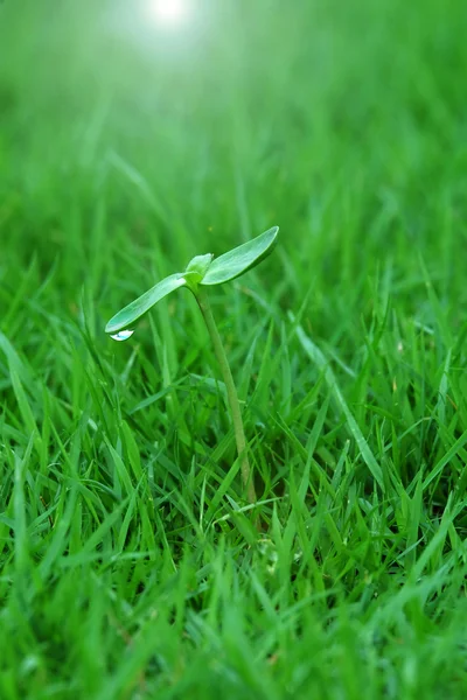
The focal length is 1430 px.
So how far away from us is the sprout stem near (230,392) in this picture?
About 0.470 m.
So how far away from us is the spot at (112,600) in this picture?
About 0.439 m.
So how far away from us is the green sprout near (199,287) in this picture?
About 0.458 m.
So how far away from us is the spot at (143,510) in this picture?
About 0.467 m.
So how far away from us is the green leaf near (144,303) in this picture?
About 0.446 m.
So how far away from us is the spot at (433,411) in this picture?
About 0.508 m.
